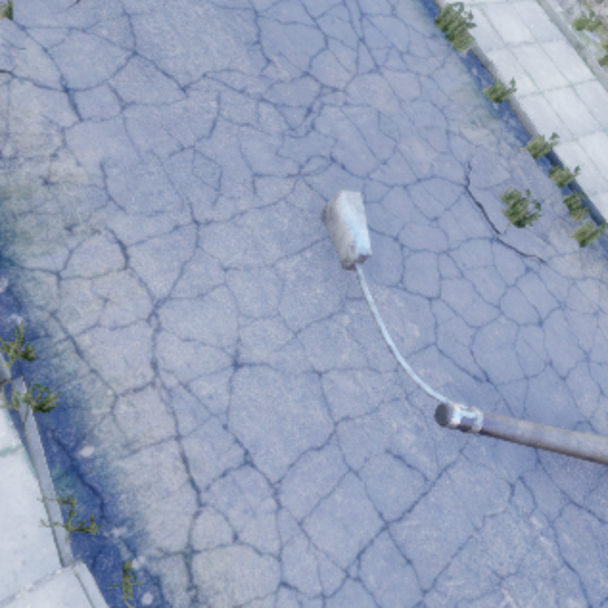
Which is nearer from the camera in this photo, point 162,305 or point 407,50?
point 162,305

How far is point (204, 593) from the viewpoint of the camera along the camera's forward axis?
4.84 m

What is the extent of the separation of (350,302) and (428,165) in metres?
2.85

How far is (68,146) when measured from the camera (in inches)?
237

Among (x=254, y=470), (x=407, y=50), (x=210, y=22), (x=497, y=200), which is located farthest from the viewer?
(x=407, y=50)

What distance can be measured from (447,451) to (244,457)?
237cm

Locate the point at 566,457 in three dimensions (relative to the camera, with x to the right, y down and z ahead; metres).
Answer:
(2.99, 1.80, 7.56)

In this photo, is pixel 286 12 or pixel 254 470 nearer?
pixel 254 470

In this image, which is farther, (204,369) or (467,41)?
(467,41)

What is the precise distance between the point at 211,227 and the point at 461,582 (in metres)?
4.30

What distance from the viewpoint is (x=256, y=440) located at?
18.6 feet

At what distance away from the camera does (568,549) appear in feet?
22.8

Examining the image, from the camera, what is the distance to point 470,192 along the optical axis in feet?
28.9

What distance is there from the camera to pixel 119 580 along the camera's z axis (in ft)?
15.0

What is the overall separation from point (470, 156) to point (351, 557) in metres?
6.10

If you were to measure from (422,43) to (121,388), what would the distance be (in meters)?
7.68

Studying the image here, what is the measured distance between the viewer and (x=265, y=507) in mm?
5423

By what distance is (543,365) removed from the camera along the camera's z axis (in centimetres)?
808

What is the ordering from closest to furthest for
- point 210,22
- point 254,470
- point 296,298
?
point 254,470
point 296,298
point 210,22

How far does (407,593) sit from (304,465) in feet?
4.87

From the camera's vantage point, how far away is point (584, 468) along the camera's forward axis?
25.0ft

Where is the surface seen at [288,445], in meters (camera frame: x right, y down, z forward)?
(-0.18, 1.35, 5.80)

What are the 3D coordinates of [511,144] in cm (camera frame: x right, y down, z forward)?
(311, -244, 999)
